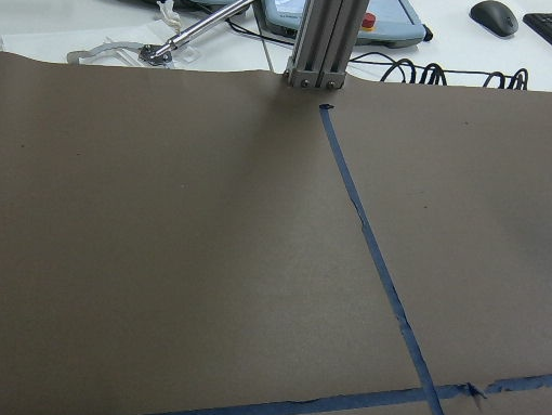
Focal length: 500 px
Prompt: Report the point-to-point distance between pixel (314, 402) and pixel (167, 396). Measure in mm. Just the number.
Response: 103

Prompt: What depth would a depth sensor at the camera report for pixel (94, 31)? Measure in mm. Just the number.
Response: 779

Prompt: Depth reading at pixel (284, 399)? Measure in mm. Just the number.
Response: 352

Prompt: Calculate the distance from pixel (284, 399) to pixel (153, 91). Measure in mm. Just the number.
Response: 356

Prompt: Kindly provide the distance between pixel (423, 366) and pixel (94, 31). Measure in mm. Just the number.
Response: 681

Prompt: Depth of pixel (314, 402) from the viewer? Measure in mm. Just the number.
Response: 355

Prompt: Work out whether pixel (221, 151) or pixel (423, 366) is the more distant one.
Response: pixel (221, 151)

